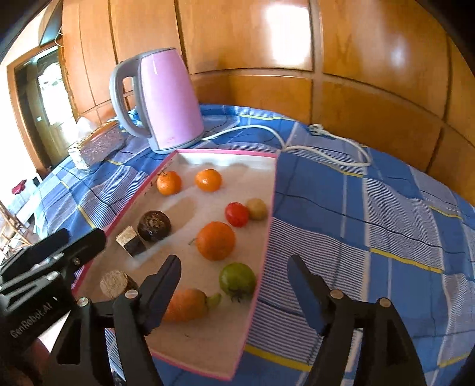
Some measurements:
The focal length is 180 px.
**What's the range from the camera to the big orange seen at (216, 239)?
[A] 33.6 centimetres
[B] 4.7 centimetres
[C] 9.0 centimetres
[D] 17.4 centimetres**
D

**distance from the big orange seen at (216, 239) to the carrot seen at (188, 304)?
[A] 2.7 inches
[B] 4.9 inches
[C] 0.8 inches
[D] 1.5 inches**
A

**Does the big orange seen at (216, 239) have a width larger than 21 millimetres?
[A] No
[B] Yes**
B

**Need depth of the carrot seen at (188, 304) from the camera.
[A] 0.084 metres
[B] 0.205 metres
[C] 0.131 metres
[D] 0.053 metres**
C

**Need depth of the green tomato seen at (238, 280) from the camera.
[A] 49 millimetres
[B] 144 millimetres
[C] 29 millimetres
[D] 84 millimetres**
B

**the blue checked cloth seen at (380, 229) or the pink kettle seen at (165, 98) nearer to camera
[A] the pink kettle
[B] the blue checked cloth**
B

